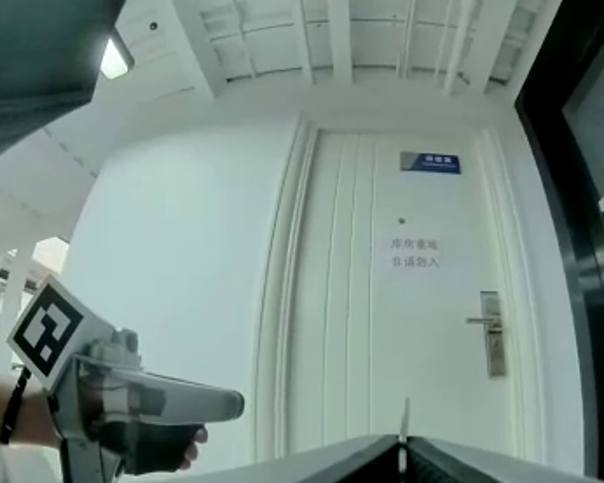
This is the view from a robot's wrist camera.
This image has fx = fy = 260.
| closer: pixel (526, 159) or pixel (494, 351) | pixel (494, 351) |
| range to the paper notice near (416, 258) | 94.3 centimetres |
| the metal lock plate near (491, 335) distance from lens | 71.6 centimetres |
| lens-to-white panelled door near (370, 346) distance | 84.2 centimetres |
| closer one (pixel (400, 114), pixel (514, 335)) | pixel (514, 335) |
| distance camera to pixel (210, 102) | 178.5 centimetres |
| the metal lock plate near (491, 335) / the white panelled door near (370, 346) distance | 44.8 centimetres |
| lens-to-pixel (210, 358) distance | 95.1 centimetres |
